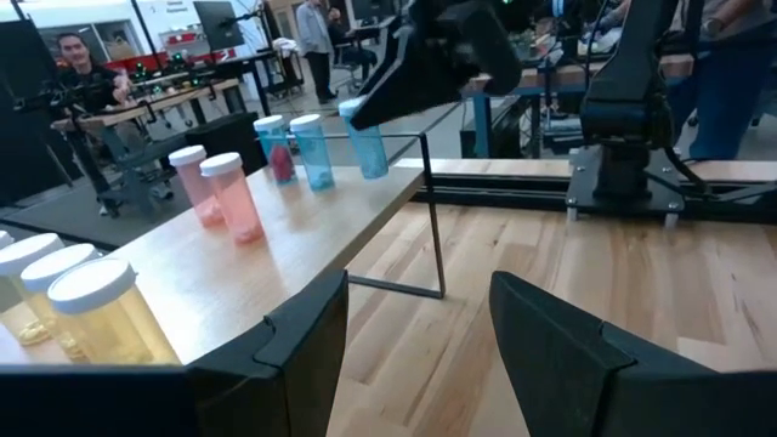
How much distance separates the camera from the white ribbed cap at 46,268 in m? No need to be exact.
0.16 metres.
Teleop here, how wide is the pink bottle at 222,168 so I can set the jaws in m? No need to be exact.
0.02 metres.
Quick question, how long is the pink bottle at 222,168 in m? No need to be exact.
0.06 metres.
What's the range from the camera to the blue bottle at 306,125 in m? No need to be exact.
0.33 metres.
